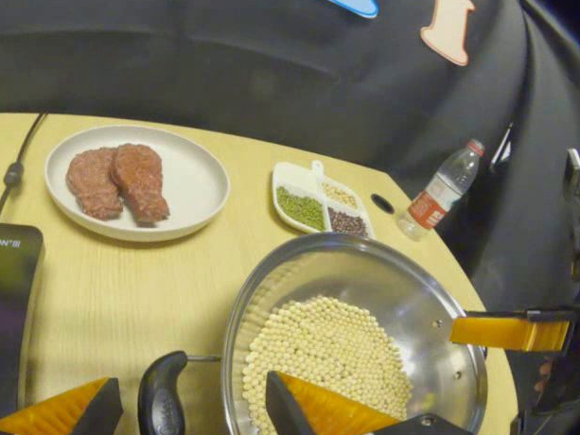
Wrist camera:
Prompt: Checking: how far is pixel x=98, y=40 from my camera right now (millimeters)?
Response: About 346 millimeters.

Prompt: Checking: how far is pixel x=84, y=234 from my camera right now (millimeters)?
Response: About 240 millimeters.

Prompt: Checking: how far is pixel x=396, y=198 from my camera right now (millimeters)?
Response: About 700 millimeters.

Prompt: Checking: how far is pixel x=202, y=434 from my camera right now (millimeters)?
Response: About 158 millimeters.

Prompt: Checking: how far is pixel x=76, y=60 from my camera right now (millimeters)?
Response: About 350 millimeters.

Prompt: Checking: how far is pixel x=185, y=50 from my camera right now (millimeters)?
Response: About 434 millimeters.

